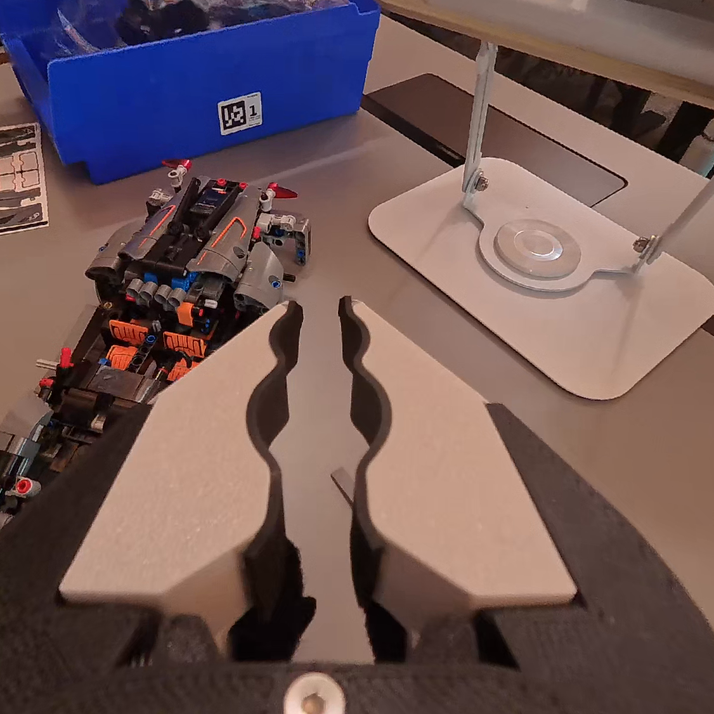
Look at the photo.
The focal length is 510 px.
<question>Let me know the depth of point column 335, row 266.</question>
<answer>37.9 cm</answer>
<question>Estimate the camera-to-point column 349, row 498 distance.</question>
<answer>27.0 cm</answer>
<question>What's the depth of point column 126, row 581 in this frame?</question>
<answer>6.2 cm</answer>
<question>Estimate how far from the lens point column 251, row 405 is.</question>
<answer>9.3 cm</answer>
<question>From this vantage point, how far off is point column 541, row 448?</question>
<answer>8.8 cm</answer>
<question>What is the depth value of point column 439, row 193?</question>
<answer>43.6 cm</answer>
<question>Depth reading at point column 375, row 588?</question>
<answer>7.6 cm</answer>
